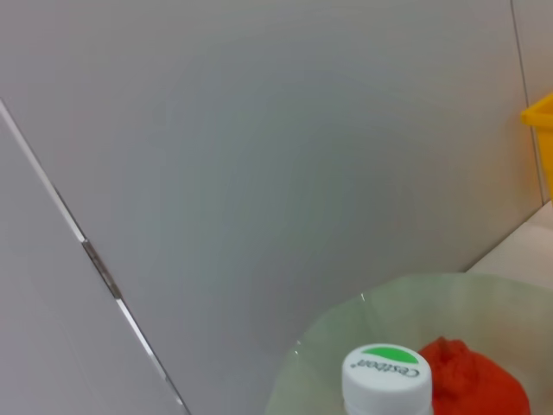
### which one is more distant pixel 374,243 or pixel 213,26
pixel 374,243

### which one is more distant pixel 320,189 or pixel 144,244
pixel 320,189

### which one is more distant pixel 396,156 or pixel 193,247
pixel 396,156

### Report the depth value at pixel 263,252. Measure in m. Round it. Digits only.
0.37

